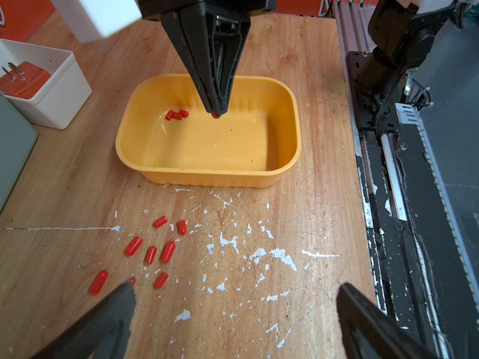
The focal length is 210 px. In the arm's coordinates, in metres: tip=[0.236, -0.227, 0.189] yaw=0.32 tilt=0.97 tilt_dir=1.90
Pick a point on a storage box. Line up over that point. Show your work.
Storage box: at (238, 150)
Spot straight below the gripper: (235, 293)
Gap right in the image ≈ 0.007 m
Gap up in the image ≈ 0.197 m
Image right, in the arm's axes = (cos(yaw), sin(yaw)) = (cos(0.32), sin(0.32)) = (0.949, 0.315)
Image up, in the arm's axes = (-sin(yaw), cos(yaw)) = (-0.315, 0.949)
Move = gap right × image right + gap up × image up = 0.007 × (0.949, 0.315) + 0.197 × (-0.315, 0.949) = (-0.055, 0.189) m
Target = tip + move = (0.236, -0.227) + (-0.055, 0.189) = (0.181, -0.038) m
Length of the move = √((-0.055)² + 0.189²) = 0.197 m
Lined up already (within 0.02 m)? 0.197 ≥ 0.02, so no
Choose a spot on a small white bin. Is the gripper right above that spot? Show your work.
Small white bin: at (51, 108)
Spot straight below the gripper: (235, 293)
Gap right in the image ≈ -0.285 m
Gap up in the image ≈ 0.240 m
Image right, in the arm's axes = (cos(yaw), sin(yaw)) = (cos(0.32), sin(0.32)) = (0.949, 0.315)
Image up, in the arm's axes = (-sin(yaw), cos(yaw)) = (-0.315, 0.949)
Move = gap right × image right + gap up × image up = -0.285 × (0.949, 0.315) + 0.240 × (-0.315, 0.949) = (-0.346, 0.138) m
Target = tip + move = (0.236, -0.227) + (-0.346, 0.138) = (-0.110, -0.089) m
Length of the move = √((-0.346)² + 0.138²) = 0.373 m
Lined up (within 0.02 m)? 0.373 ≥ 0.02, so no
